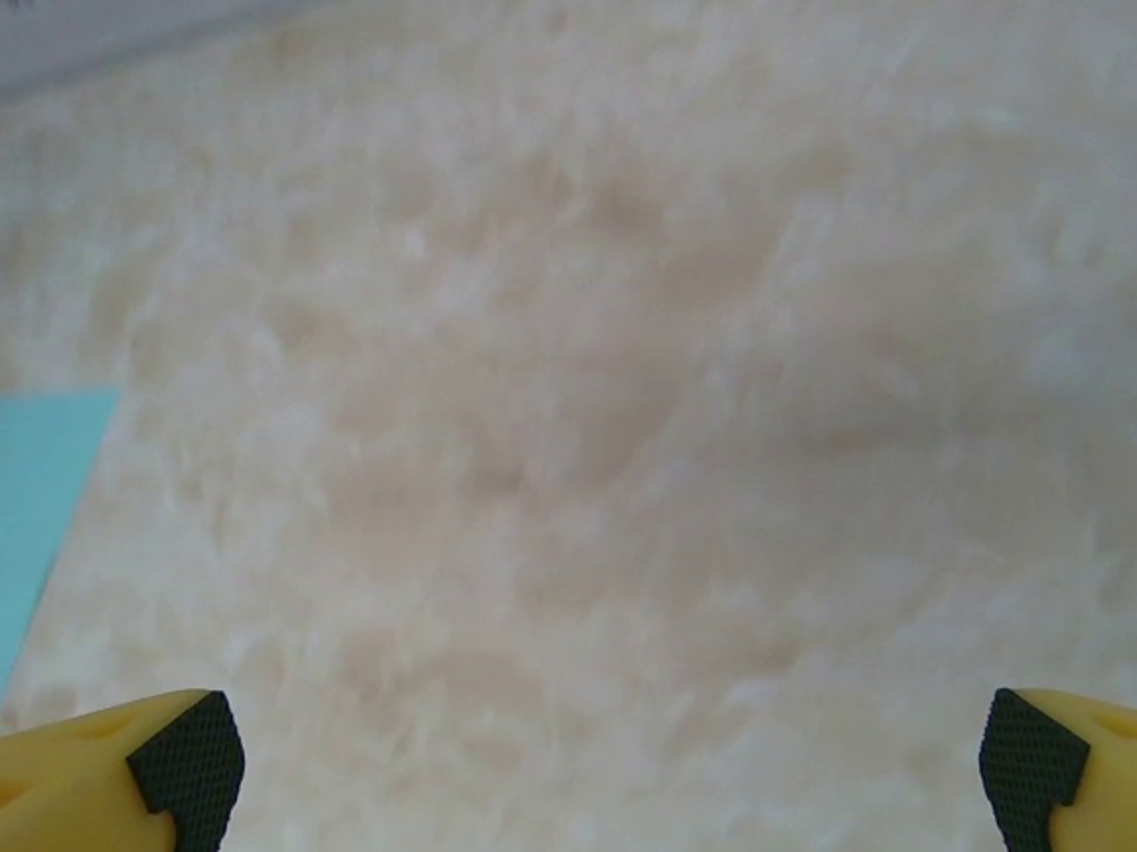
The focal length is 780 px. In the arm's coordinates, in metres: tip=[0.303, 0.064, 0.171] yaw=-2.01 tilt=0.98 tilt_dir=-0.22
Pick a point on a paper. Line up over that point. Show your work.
Paper: pixel (36, 440)
Going straight down, the gripper lands at: (772, 797)
Offset right in the image: about -0.349 m
Offset up in the image: about 0.169 m
Image right, in the arm's axes = (cos(yaw), sin(yaw)) = (cos(-2.01), sin(-2.01)) = (-0.425, -0.905)
Image up, in the arm's axes = (-sin(yaw), cos(yaw)) = (0.905, -0.425)
Move = offset right * image right + offset up * image up = -0.349 * (-0.425, -0.905) + 0.169 * (0.905, -0.425) = (0.301, 0.244) m
New position = tip + move = (0.303, 0.064) + (0.301, 0.244) = (0.604, 0.308) m
Distance to move = sqrt(0.301^2 + 0.244^2) = 0.387 m
Lined up before moving (within 0.02 m)? 0.387 >= 0.02, so no
